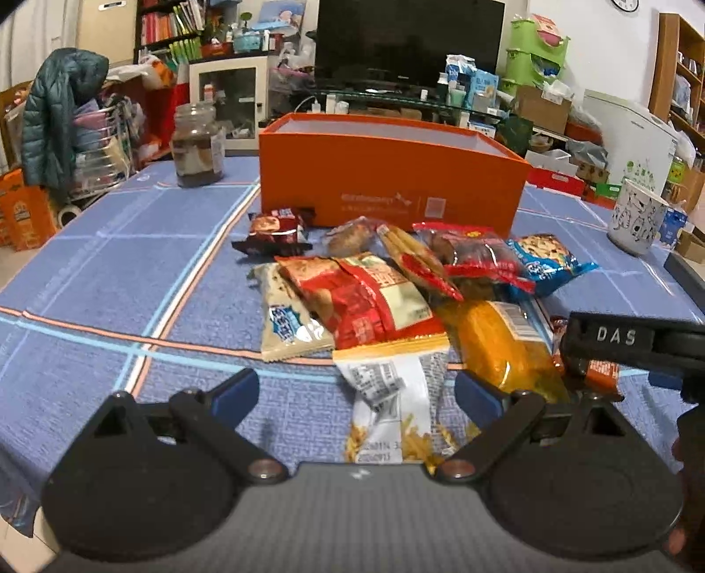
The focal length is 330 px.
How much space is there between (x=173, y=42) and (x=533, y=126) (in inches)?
81.60

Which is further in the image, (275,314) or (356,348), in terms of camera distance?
(275,314)

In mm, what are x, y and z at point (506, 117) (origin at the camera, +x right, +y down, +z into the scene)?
(704, -856, 1334)

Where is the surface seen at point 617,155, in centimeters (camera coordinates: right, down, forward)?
(140.2, -75.4, 128.0)

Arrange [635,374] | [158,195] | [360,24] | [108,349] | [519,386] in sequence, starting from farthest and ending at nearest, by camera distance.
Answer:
[360,24] > [158,195] > [635,374] > [108,349] > [519,386]

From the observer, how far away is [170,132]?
1371 millimetres

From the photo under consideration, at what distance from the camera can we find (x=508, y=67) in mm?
1474

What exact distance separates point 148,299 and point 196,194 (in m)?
0.231

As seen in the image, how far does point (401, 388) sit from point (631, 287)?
1.251 ft

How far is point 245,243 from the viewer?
0.280 m

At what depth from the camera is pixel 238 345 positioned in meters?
0.207

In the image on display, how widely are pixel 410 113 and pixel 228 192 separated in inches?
52.32

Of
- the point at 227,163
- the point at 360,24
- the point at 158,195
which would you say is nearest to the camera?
the point at 158,195

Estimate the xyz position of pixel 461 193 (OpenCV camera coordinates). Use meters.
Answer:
(0.101, -0.101, 0.315)

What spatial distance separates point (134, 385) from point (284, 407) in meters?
0.102

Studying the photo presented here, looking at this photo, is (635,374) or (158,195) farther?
(158,195)

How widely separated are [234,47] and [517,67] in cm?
153.9

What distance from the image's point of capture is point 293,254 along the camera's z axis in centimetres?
29.5

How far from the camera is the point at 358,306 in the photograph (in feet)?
0.699

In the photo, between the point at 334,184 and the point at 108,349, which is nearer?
the point at 108,349

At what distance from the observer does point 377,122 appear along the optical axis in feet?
1.345

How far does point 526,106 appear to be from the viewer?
1.336 metres

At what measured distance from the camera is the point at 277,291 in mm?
233
